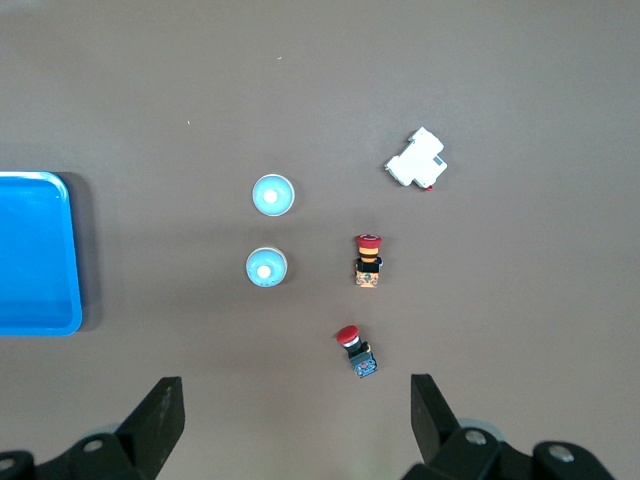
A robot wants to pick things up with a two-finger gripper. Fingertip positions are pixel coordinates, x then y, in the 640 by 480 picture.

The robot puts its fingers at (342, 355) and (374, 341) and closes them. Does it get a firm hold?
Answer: Yes

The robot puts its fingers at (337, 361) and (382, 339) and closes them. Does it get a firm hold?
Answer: Yes

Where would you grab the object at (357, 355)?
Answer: [[343, 356], [374, 340]]

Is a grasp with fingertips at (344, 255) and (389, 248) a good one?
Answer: Yes

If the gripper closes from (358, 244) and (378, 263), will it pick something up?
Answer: No

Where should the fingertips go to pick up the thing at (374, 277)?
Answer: [[350, 259], [386, 259]]

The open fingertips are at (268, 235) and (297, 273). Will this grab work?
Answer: No

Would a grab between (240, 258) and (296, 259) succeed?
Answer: Yes

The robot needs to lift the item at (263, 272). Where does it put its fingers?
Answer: [[247, 250], [288, 280]]

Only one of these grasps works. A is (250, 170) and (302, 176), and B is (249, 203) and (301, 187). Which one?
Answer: B

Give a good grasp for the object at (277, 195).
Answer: [[266, 169], [283, 219]]

